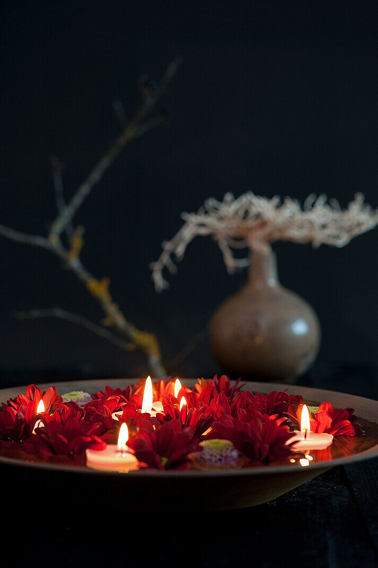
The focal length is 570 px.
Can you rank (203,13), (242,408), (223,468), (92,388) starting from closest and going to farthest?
(223,468) → (242,408) → (92,388) → (203,13)

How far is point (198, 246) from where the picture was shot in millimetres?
1668

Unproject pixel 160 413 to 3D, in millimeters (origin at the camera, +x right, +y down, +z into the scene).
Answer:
(-24, 109, 484)

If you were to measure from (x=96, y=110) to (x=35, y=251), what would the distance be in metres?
0.45

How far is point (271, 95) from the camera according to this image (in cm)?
166

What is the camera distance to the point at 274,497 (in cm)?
42

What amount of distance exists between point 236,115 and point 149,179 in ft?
1.04

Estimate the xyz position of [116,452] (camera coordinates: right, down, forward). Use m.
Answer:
(-0.05, 0.12, 0.40)

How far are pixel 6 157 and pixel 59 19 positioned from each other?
0.43 metres

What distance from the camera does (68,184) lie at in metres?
1.68

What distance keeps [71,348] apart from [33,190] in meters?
0.48

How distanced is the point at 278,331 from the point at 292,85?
3.03 ft

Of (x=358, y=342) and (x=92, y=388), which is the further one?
(x=358, y=342)

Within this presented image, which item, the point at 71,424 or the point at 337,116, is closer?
the point at 71,424

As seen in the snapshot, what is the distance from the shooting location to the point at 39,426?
468 millimetres

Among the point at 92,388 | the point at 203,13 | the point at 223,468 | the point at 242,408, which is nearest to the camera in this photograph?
the point at 223,468

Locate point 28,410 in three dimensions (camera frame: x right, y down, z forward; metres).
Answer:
(-0.13, 0.11, 0.47)

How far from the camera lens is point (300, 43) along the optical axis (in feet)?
5.43

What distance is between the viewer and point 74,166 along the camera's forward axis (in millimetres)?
1676

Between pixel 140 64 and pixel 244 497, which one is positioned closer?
pixel 244 497

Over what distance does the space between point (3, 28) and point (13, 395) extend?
4.59ft

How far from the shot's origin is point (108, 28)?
1650 mm

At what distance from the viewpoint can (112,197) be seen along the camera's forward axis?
167cm
